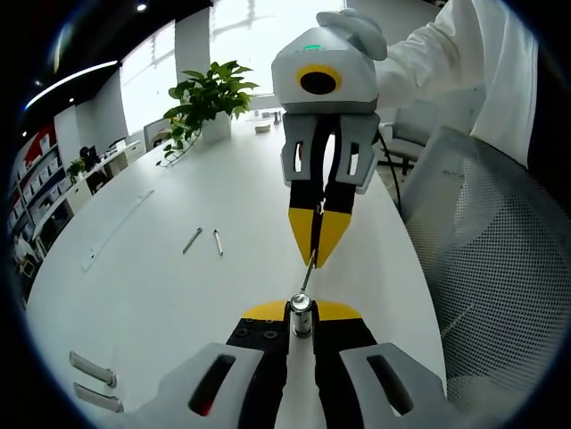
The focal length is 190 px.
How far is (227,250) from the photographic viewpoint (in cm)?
23.2

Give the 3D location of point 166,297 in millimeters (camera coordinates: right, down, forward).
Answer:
(-158, 95, 172)

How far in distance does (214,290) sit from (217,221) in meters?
0.128

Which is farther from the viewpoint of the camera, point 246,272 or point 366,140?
point 246,272

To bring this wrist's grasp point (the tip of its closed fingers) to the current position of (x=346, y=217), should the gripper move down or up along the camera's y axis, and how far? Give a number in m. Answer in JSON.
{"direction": "up", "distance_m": 0.059}

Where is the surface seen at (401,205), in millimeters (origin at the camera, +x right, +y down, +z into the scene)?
(177, -22, 287)

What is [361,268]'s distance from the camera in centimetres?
20.2

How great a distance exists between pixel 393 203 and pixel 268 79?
7.758 feet

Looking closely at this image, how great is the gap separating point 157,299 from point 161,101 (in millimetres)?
3475

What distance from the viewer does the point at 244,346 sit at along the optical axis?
2.41 inches

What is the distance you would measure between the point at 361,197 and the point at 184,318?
0.320 m

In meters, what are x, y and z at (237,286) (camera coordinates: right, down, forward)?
(-0.066, 0.075, 0.191)

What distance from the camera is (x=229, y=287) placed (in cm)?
19.0

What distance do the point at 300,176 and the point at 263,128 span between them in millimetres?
716

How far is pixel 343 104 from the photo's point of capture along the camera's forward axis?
0.381 ft

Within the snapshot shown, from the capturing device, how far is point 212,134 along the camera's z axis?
0.672 m

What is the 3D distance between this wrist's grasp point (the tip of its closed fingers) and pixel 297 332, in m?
0.049

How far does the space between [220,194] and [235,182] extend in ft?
0.154

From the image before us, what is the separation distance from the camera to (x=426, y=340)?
0.404ft

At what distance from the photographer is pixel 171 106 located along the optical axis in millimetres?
2133

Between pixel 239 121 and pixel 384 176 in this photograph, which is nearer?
pixel 239 121

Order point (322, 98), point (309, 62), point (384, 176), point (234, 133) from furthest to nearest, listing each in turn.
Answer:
point (384, 176) → point (234, 133) → point (322, 98) → point (309, 62)

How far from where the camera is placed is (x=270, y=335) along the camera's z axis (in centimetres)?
7.1

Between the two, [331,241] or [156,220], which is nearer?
[331,241]

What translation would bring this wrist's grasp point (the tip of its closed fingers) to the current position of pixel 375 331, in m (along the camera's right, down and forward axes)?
(0.069, 0.047, 0.028)

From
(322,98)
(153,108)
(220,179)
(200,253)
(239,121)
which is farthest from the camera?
(153,108)

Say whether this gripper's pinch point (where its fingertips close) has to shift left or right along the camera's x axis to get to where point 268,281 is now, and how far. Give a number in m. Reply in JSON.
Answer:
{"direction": "left", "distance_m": 0.036}
